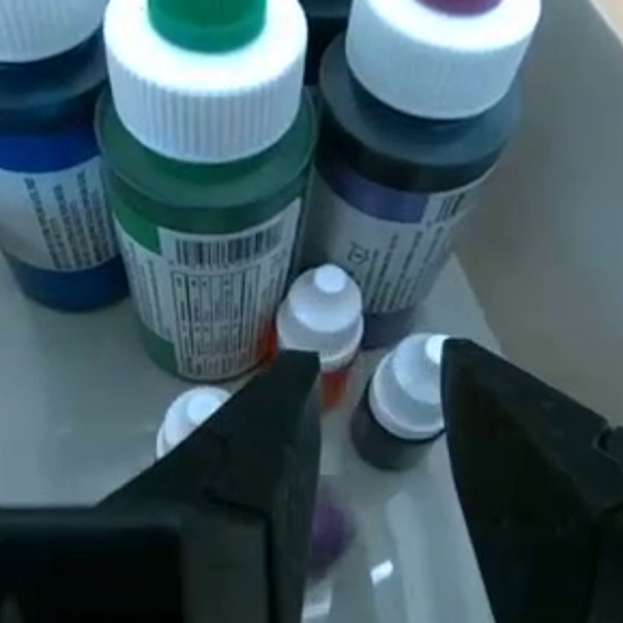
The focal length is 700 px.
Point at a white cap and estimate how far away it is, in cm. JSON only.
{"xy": [432, 59], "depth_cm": 9.6}
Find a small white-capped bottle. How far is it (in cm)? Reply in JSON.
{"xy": [323, 306], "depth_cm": 12.8}
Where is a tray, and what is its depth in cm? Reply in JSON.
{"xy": [619, 278], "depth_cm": 13.4}
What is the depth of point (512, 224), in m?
0.165
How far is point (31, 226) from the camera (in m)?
0.132
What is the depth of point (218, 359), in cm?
14.9
